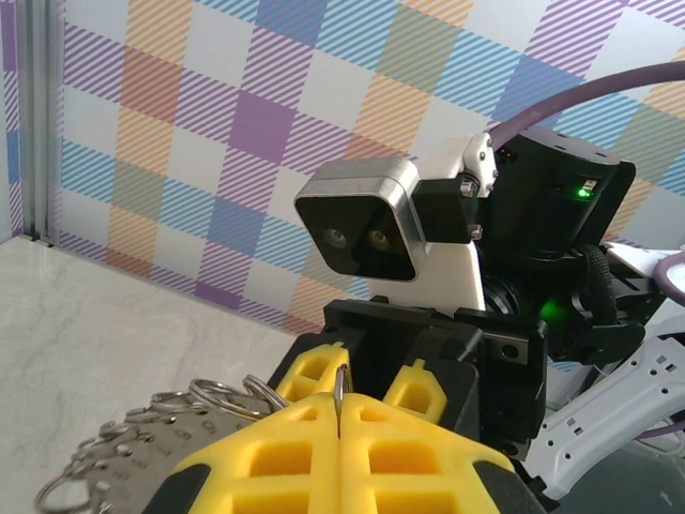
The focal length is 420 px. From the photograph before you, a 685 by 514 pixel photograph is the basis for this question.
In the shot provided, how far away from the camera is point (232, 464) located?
6.4 cm

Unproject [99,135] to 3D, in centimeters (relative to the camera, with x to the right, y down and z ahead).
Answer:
(-38.2, -19.8, 67.1)

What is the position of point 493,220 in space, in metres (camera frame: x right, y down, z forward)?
(0.078, -0.019, 0.208)

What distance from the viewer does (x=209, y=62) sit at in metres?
0.60

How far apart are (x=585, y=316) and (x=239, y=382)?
1.571 ft

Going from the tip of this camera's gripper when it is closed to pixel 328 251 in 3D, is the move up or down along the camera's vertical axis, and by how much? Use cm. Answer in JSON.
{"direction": "up", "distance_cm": 3.8}

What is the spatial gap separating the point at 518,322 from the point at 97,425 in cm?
49.3

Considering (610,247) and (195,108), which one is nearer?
(610,247)

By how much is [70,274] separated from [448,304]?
66.5 cm

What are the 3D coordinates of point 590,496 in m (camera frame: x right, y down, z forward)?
(0.368, 0.344, 0.602)

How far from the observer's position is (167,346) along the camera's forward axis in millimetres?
604

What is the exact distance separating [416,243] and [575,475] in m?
0.40

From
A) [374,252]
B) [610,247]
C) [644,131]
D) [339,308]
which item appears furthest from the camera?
[644,131]

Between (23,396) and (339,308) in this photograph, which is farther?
(23,396)

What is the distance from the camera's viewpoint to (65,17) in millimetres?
594

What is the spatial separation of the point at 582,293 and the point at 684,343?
247 mm

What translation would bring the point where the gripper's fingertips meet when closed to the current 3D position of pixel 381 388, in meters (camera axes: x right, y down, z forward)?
(0.019, 0.021, 0.090)

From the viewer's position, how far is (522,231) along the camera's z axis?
0.20 metres

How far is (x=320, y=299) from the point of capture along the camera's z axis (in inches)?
30.00

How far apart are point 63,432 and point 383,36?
2.017 feet

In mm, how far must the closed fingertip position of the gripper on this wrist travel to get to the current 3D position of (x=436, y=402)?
49

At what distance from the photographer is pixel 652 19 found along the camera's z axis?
51.4 centimetres

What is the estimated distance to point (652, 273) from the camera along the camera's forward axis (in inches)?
10.95

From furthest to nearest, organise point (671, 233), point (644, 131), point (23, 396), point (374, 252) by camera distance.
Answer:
1. point (671, 233)
2. point (644, 131)
3. point (23, 396)
4. point (374, 252)

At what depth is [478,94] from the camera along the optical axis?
22.73 inches

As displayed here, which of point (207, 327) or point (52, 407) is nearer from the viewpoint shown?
point (52, 407)

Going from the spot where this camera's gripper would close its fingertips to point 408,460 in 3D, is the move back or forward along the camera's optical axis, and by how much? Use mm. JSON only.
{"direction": "back", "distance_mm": 21}
